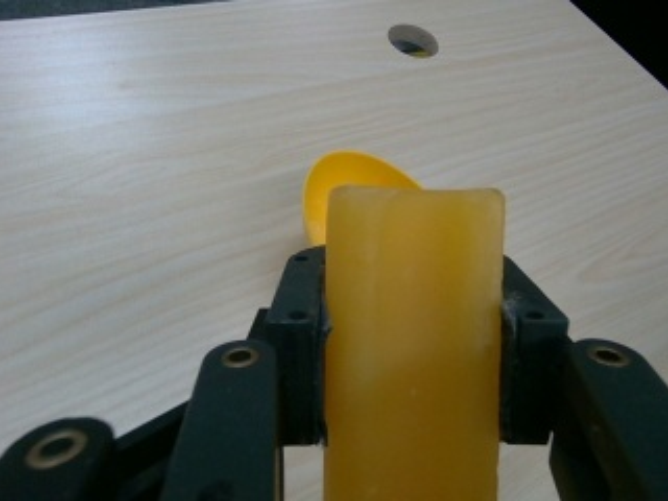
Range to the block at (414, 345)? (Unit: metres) About 0.077 m
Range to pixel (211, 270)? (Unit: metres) About 0.259 m
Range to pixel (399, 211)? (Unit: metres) About 0.076 m
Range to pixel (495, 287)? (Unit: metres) About 0.079 m
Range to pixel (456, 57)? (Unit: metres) About 0.406 m
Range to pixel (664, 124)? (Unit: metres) About 0.417 m
